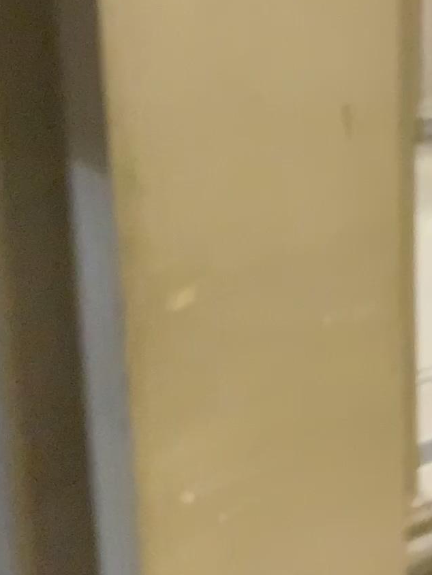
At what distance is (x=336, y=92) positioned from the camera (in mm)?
1871

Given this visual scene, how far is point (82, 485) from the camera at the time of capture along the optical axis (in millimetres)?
2046

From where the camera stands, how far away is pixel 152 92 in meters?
1.71

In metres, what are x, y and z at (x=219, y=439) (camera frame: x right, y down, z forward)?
(0.01, 0.26, 1.93)

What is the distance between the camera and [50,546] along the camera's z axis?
207 centimetres

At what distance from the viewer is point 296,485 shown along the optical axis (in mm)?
2038

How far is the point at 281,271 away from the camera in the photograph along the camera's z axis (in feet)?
6.26

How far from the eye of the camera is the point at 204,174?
1788 millimetres

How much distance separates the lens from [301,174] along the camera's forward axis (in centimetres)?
188

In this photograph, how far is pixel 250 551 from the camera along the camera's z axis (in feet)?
6.62

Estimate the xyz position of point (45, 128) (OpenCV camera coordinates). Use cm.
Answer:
(-28, -26, 180)

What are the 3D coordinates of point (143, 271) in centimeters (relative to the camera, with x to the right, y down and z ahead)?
(-12, -3, 178)
